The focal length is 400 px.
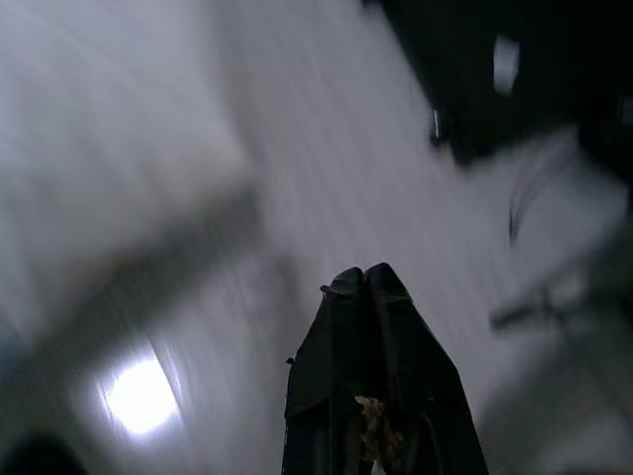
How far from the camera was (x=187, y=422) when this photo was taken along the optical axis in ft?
1.769

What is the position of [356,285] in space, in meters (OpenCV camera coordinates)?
(0.009, 0.012, 0.092)

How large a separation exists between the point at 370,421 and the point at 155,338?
54.4cm

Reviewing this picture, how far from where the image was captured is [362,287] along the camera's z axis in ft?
0.301

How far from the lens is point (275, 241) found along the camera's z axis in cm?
60.0

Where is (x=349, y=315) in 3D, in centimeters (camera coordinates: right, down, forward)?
(0.6, 1.7, 8.0)

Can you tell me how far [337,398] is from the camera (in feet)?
0.217

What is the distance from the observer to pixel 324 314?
8.3 cm

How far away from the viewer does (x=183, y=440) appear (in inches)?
21.01

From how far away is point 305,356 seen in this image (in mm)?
77

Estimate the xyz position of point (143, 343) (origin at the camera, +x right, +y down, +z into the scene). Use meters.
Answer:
(-0.237, 0.152, 0.541)

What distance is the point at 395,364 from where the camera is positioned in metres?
0.068

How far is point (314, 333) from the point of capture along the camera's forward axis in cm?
8.1
